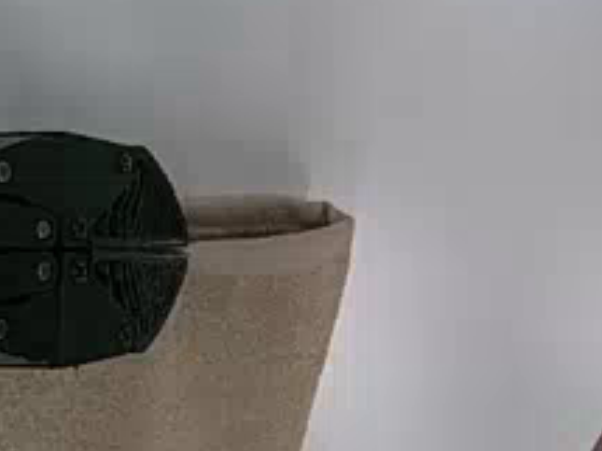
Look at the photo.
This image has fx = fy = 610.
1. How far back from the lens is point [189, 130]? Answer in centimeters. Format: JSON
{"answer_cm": 27.1}
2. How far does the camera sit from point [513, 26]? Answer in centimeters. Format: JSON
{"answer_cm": 31.2}
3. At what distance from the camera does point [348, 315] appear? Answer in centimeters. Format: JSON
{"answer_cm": 35.9}
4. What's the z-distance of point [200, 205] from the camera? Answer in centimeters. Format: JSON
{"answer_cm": 28.6}
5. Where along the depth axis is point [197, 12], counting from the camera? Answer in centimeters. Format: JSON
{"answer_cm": 25.1}
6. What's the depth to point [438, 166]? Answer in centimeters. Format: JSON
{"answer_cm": 33.5}
